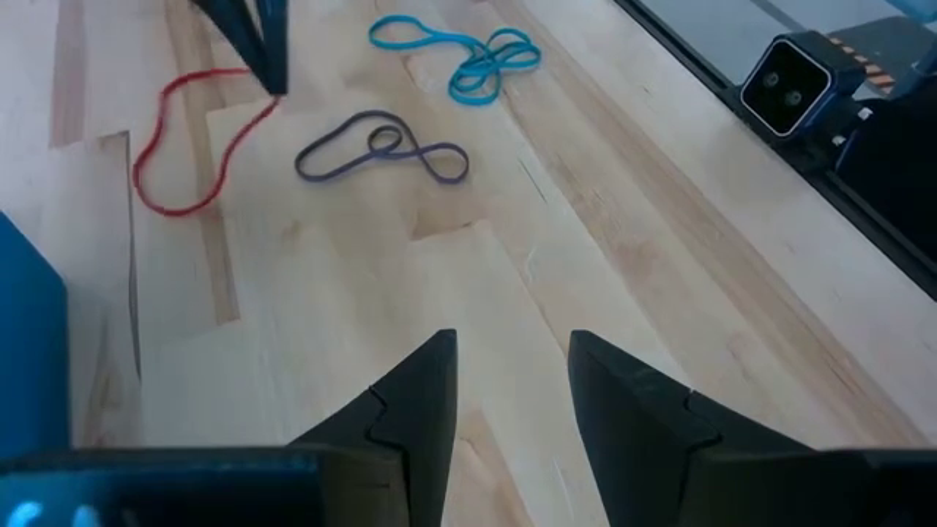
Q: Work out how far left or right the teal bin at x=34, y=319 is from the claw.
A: Left 18.8 centimeters
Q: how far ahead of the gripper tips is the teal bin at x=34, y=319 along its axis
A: 7.4 centimeters
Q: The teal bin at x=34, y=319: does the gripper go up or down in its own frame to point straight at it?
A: Down
